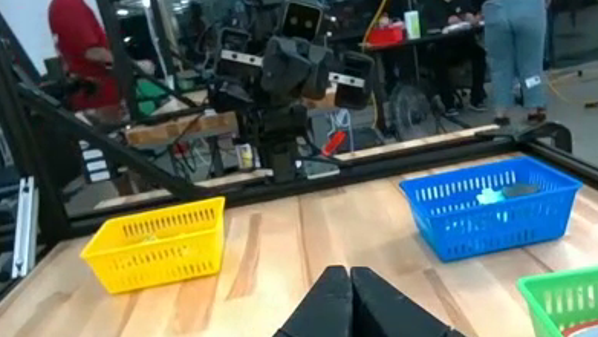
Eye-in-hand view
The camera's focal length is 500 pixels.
The surface at column 20, row 140 — depth in mm? 719
What's the spatial distance between the surface at column 415, row 196 and the surface at column 335, row 169 in mm? 229
What is the depth value of the surface at column 312, row 281 in mm? 498
Is the surface at column 597, row 333 or is the surface at column 415, row 196 the farther one from the camera? surface at column 415, row 196
How much distance separates the camera from the surface at column 28, row 241 in mm? 696
